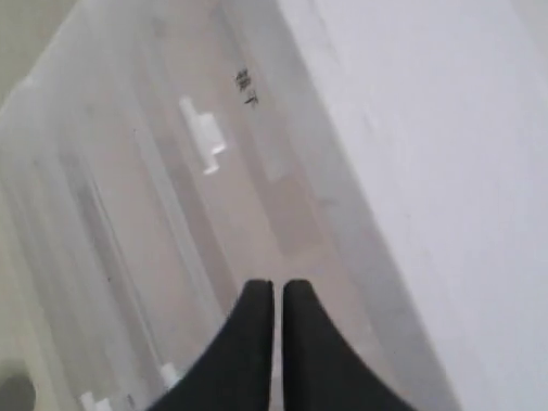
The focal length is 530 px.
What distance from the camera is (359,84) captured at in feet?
0.574

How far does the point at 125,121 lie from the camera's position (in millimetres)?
234

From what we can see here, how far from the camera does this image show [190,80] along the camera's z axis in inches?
7.80

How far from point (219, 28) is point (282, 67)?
0.108 feet

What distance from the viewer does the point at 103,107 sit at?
9.55 inches

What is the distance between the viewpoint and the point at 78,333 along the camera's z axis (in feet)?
1.031

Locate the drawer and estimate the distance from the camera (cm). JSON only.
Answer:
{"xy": [349, 296], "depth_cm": 16.3}

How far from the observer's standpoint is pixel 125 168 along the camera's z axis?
242 mm

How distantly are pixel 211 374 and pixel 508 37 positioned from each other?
0.316 m

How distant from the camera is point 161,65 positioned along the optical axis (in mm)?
209

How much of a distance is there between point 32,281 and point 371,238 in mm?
228

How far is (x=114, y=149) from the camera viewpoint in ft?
0.800

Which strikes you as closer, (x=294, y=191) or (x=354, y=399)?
(x=354, y=399)

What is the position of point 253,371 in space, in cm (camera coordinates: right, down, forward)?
(-0.3, 2.4, 8.1)

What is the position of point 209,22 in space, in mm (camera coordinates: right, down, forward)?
(-22, -64, 184)

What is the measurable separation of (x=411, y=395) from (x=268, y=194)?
0.076m

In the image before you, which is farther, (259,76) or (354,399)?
(259,76)

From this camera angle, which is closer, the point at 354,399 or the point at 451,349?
the point at 354,399
